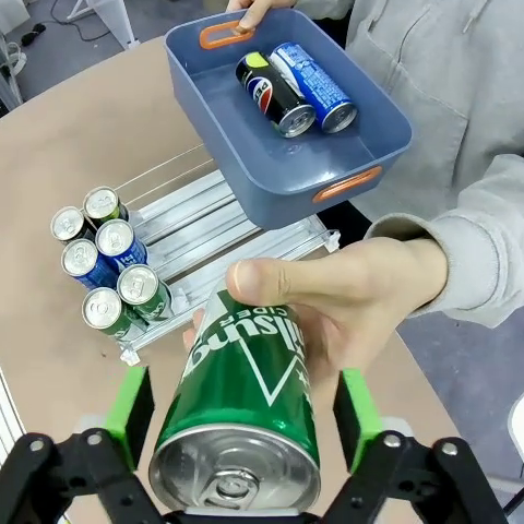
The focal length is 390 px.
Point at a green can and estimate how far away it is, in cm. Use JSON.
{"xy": [105, 313], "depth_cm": 45.8}
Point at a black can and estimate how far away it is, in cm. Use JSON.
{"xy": [277, 100], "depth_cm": 42.5}
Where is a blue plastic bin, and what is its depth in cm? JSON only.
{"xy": [283, 179], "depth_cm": 43.4}
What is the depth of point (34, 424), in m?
0.55
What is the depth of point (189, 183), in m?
0.68
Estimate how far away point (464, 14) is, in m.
0.32
